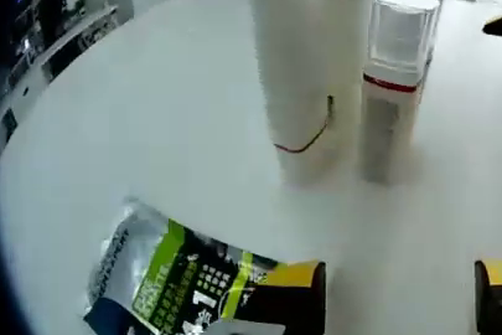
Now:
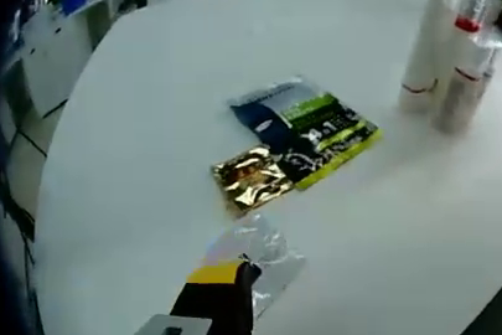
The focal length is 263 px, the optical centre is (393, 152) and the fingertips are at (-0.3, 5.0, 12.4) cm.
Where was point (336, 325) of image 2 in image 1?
out of view
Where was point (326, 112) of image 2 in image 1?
[186, 268]
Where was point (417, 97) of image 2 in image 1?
[308, 154]
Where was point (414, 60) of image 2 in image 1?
[273, 91]
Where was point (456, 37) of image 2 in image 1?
[341, 6]
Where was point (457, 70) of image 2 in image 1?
[370, 79]
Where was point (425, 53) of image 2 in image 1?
[288, 68]
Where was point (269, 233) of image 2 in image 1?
out of view
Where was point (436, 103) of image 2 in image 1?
[349, 141]
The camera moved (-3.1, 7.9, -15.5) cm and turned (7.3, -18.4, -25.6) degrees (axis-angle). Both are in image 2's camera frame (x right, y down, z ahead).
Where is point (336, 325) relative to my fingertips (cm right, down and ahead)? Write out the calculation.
In image 1: out of view, so can't triangulate
Estimated depth ≈ 14.8 cm
Right of the camera ≈ -3.9 cm
Down from the camera ≈ 11.8 cm
From the fingertips = (right, down, depth) − fingertips = (-3.9, 11.8, 14.8) − (-0.3, 5.0, 12.4) = (-3.6, 6.8, 2.4) cm
Between the fingers? no
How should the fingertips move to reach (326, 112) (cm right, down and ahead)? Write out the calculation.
In image 1: (186, 268)
Lens distortion: large, but it has little effect on this depth
Corrected for the turn = (186, 268) rotated by (-7.3, 18.4, 25.6) degrees = (262, 212)
Shift in y = 212 − 112 = 100 px
Pixels from centre = 212 − 152 = 60 px
Depth = (focal length × move down − pixels from centre × move ahead) / shift = (263 × 7.9 − 60 × (-15.5)) / 100 = (2077.7 − (-930)) / 100 = 3007.7 / 100 = 30.1 cm
Right of the camera ≈ -7.9 cm
Down from the camera ≈ -4.7 cm
From the fingertips = (right, down, depth) − fingertips = (-7.9, -4.7, 30.1) − (-0.3, 5.0, 12.4) = (-7.6, -9.7, 17.7) cm
Between the fingers? no
